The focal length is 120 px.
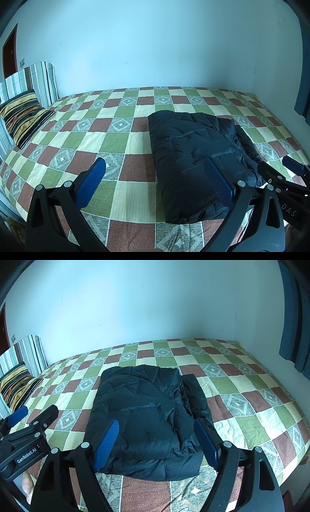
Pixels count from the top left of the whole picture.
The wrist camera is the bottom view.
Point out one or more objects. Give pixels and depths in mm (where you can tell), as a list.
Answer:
- black padded jacket [147,421]
- bed [251,384]: 375 mm

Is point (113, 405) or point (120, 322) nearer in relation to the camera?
point (113, 405)

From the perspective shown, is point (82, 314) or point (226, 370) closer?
point (226, 370)

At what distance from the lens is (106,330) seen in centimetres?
73.4

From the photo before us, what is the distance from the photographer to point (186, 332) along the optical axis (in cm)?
74.8

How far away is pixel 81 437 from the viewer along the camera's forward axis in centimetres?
26.3

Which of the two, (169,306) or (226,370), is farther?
(169,306)

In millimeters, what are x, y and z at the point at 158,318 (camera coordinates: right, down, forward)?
(11, -481, 693)

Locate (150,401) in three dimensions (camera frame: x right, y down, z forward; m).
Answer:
(-0.012, 0.022, 0.235)

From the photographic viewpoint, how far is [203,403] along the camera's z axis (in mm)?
262

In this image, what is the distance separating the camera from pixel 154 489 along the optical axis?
0.167 metres

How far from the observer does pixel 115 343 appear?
0.806m

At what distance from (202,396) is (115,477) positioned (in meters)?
0.274

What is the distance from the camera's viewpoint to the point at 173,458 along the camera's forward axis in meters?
0.169

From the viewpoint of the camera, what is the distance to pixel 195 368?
485 mm

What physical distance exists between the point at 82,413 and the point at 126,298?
2.383 ft

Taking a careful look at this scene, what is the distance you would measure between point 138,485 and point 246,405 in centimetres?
37.2

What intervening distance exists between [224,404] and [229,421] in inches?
2.66
